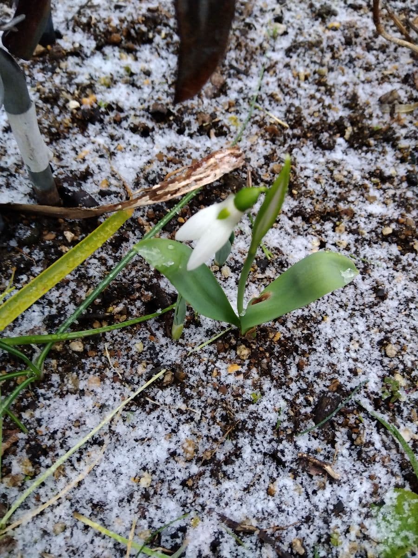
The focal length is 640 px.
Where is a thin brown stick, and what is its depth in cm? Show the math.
Position in the image: (320, 465)
Edges: (299, 452), (340, 477)
Apparent size = sqrt((340 - 299)**2 + (477 - 452)**2) = 48 px
Real size ~ 1.8 cm
Depth = focal length * real size / apparent size = 640 * 1.8 / 48 = 24.0 cm
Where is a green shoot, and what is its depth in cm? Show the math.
Position in the image: (335, 410)
Edges: (296, 435), (368, 381)
Apparent size = sqrt((368 - 296)**2 + (435 - 381)**2) = 90 px
Real size ~ 3.4 cm
Depth = focal length * real size / apparent size = 640 * 3.4 / 90 = 24.2 cm
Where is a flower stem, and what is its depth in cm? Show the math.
Position in the image: (244, 281)
Edges: (238, 315), (250, 249)
Apparent size = sqrt((250 - 238)**2 + (315 - 249)**2) = 67 px
Real size ~ 2.1 cm
Depth = focal length * real size / apparent size = 640 * 2.1 / 67 = 20.1 cm
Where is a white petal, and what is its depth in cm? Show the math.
Position in the image: (209, 243)
Edges: (187, 270), (227, 222)
Apparent size = sqrt((227 - 187)**2 + (270 - 222)**2) = 62 px
Real size ~ 1.7 cm
Depth = focal length * real size / apparent size = 640 * 1.7 / 62 = 17.5 cm
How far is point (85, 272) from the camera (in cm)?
25.6
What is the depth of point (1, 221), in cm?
25.1
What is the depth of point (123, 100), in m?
0.297
